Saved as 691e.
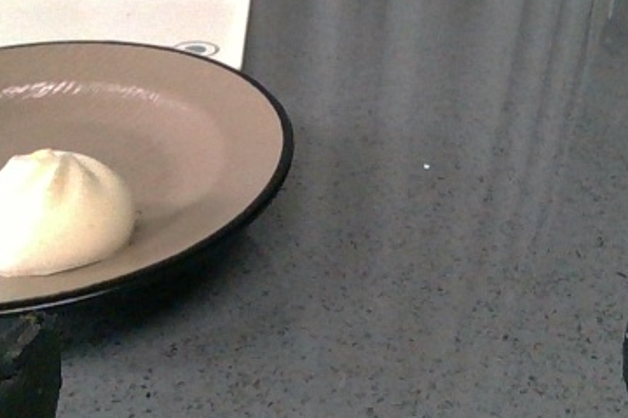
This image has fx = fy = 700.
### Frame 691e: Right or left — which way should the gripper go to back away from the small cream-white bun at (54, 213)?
right

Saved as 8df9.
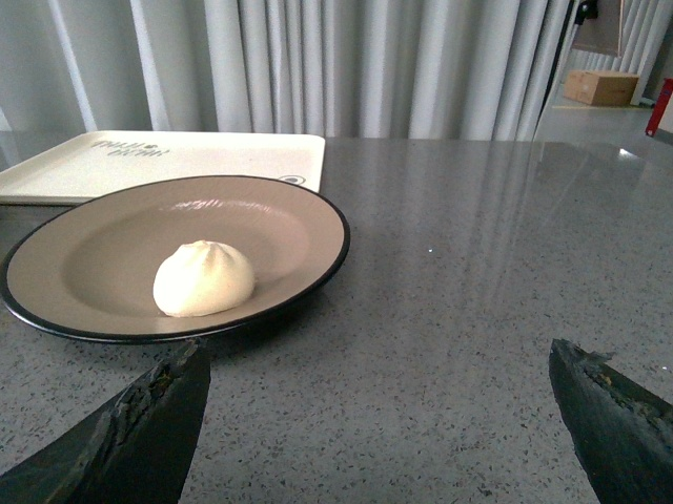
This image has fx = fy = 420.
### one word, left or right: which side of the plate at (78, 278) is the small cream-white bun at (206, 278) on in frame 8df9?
right

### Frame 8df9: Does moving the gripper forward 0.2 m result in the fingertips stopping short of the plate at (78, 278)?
no

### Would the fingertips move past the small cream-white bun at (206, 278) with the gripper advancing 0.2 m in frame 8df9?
yes

